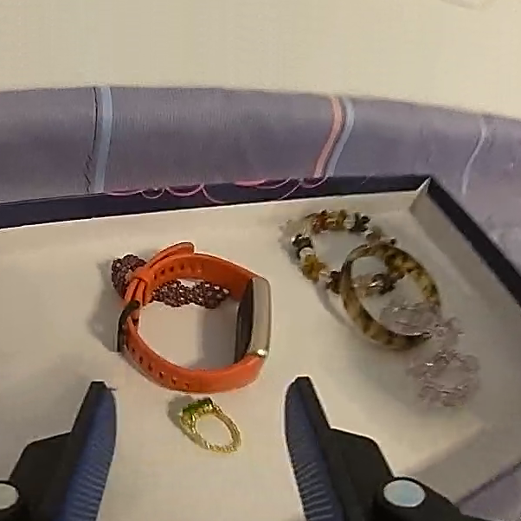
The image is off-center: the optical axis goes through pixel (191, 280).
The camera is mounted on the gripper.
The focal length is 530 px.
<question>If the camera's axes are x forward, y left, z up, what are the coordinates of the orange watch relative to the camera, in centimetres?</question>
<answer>(23.9, 1.1, -0.2)</answer>
